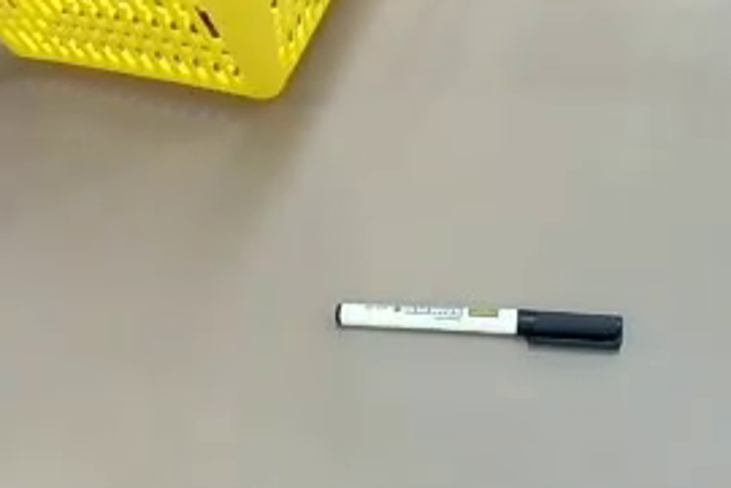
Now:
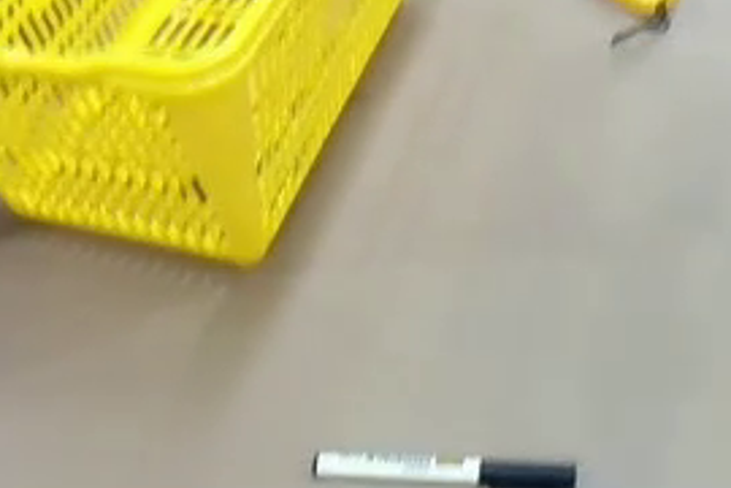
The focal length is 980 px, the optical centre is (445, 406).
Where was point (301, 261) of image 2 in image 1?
[324, 98]
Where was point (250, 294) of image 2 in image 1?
[269, 129]
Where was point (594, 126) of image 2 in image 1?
out of view
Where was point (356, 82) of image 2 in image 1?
out of view
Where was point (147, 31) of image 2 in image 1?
out of view
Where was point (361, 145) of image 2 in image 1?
out of view
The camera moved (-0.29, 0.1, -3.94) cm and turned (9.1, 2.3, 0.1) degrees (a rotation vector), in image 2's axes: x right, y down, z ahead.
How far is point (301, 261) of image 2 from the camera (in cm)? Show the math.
Same point in image 1: (324, 98)
Lens distortion: too large to triangulate
Depth ≈ 58.2 cm
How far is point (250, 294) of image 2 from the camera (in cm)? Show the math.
Same point in image 1: (269, 129)
Lens distortion: too large to triangulate
Depth ≈ 57.1 cm
